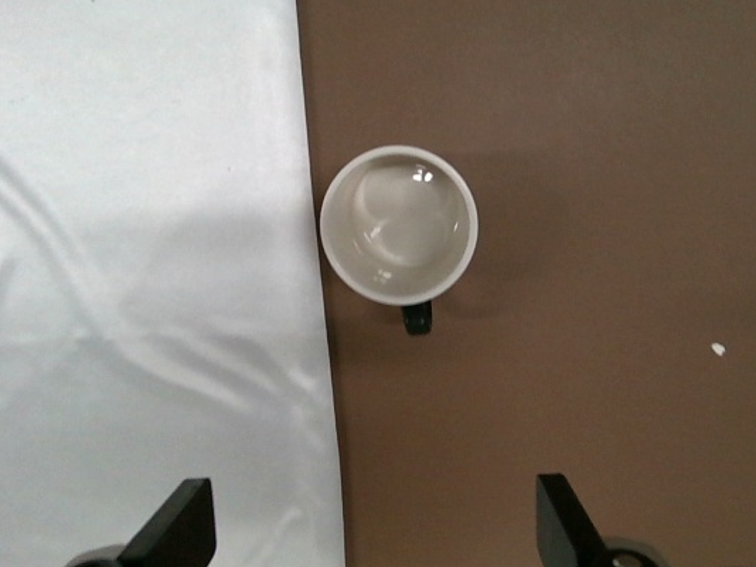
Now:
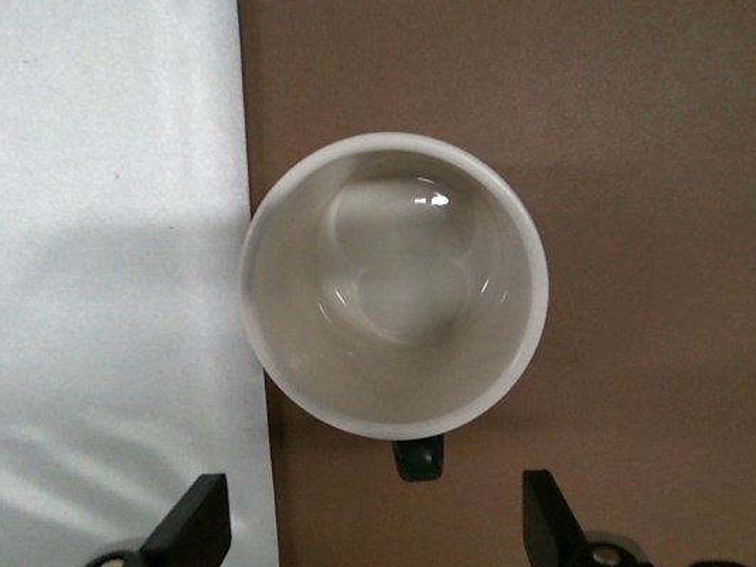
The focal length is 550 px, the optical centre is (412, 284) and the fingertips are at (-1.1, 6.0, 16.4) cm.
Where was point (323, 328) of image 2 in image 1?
[358, 257]
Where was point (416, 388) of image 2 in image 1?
[415, 282]
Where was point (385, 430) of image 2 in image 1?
[398, 300]
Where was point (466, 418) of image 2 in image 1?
[440, 289]
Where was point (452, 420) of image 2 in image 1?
[431, 293]
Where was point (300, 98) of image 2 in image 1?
[341, 119]
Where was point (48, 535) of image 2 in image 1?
[188, 398]
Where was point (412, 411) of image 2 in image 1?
[411, 290]
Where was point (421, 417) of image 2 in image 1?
[416, 292]
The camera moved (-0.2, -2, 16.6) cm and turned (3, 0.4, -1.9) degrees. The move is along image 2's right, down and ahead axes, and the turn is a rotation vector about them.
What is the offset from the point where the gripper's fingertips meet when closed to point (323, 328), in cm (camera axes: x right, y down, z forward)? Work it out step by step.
Match in image 1: (358, 257)
Lens distortion: small
With the camera's turn undone = (358, 257) rotated by (-3, -0.4, 1.9) degrees = (355, 284)
Parallax in y = 284 - 328 = -44 px
Pixels from centre = 284 - 284 = 0 px
Depth = (focal length · move down - pixels from centre · move ahead) / parallax = (550 · (-2) - 0 · 16.6) / (-44) = (-1100 - 0) / (-44) = -1100 / (-44) = 25.0 cm
Right of the camera = (x - centre x) · depth / focal length = (323 - 412) · 25.0 / 550 = -4.0 cm
Down from the camera = (y - centre y) · depth / focal length = (328 - 284) · 25.0 / 550 = 2.0 cm
From the fingertips = (right, down, depth) - fingertips = (-4.0, 2.0, 25.0) - (-1.1, 6.0, 16.4) = (-2.9, -4.0, 8.6) cm
If I closed now, would that point be between the fingertips? no
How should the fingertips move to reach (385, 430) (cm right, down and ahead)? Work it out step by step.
Match in image 1: (398, 300)
Lens distortion: small
With the camera's turn undone = (398, 300) rotated by (-3, -0.4, 1.9) degrees = (393, 328)
Parallax in y = 328 - 430 = -102 px
Pixels from centre = 328 - 284 = 44 px
Depth = (focal length · move down - pixels from centre · move ahead) / parallax = (550 · (-2) - 44 · 16.6) / (-102) = (-1100 - 730.4) / (-102) = -1830.4 / (-102) = 17.9 cm
Right of the camera = (x - centre x) · depth / focal length = (385 - 412) · 17.9 / 550 = -0.9 cm
Down from the camera = (y - centre y) · depth / focal length = (430 - 284) · 17.9 / 550 = 4.8 cm
From the fingertips = (right, down, depth) - fingertips = (-0.9, 4.8, 17.9) - (-1.1, 6.0, 16.4) = (0.2, -1.2, 1.5) cm
If I closed now, would that point be between the fingertips? no
